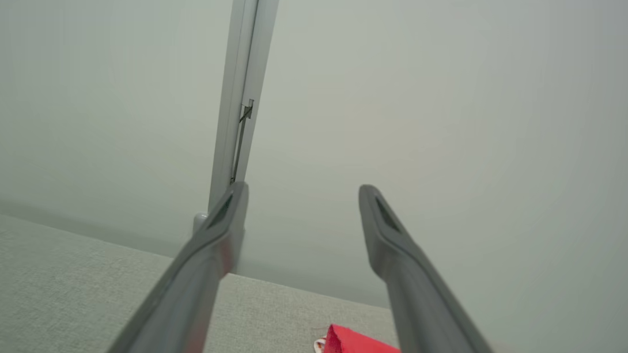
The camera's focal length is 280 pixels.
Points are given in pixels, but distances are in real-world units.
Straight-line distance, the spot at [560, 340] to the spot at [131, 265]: 91.2 cm.
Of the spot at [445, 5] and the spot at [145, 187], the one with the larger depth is the spot at [145, 187].
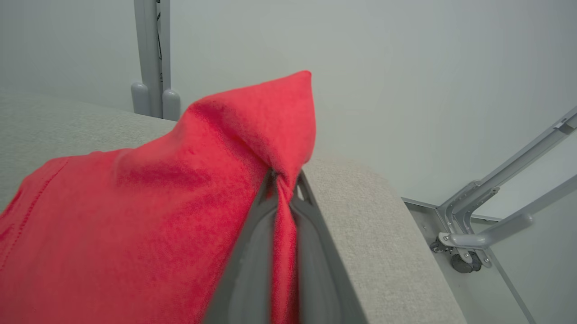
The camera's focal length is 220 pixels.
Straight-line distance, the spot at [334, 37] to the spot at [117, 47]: 44.6 cm.
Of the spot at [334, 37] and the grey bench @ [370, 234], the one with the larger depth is the spot at [334, 37].
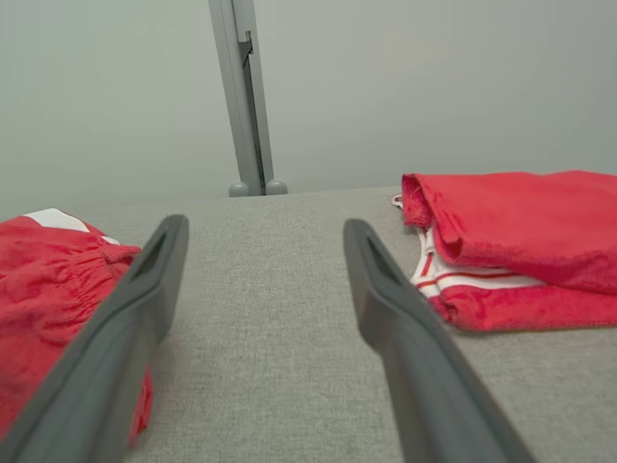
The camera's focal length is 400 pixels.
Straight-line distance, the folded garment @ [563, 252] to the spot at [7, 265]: 31.8 cm.
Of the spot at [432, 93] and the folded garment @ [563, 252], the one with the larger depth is the spot at [432, 93].
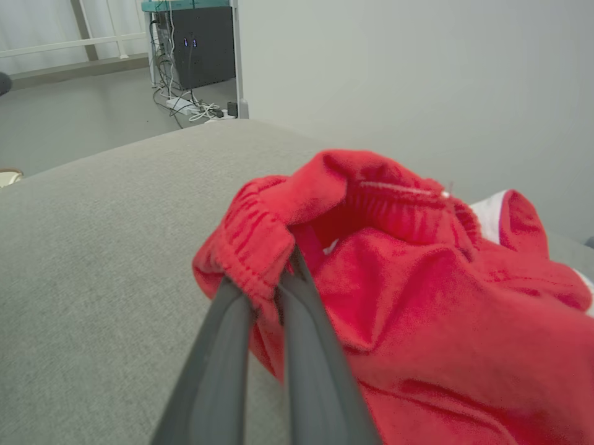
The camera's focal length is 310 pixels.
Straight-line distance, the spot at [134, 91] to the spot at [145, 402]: 234.2 cm.
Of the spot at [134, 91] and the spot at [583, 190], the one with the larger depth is the spot at [134, 91].
